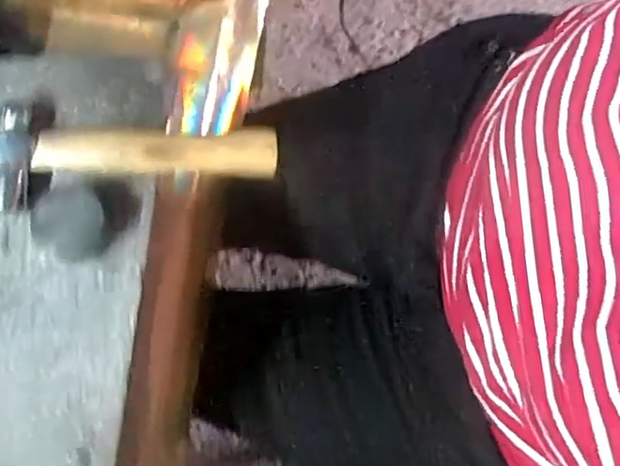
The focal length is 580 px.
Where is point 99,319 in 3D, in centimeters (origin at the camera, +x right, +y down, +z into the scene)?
(-11.2, 4.6, 30.1)

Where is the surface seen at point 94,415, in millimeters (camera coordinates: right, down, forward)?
(-110, 93, 288)

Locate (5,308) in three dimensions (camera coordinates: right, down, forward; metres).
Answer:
(-0.159, 0.039, 0.292)

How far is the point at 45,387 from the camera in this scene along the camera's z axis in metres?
0.288

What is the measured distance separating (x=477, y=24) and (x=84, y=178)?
0.301 metres

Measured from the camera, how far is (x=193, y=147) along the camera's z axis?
310 millimetres

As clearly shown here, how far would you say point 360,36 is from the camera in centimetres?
102.9

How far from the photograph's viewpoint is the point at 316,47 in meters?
1.006

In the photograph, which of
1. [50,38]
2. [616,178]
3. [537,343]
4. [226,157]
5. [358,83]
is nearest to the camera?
[616,178]

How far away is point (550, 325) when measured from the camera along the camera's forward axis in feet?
0.890

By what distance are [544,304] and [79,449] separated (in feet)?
0.761

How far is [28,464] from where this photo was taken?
0.897ft

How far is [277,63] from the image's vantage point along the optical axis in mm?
1001

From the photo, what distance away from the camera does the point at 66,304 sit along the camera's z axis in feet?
0.978

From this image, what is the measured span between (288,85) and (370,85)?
1.826ft

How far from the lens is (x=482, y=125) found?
0.361 meters

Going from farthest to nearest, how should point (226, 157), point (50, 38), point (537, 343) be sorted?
1. point (50, 38)
2. point (226, 157)
3. point (537, 343)

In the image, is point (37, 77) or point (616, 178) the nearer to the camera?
point (616, 178)

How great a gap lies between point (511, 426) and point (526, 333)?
0.067 meters

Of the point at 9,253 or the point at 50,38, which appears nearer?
the point at 9,253

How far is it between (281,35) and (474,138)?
0.704 meters

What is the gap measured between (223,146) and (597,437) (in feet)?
0.720
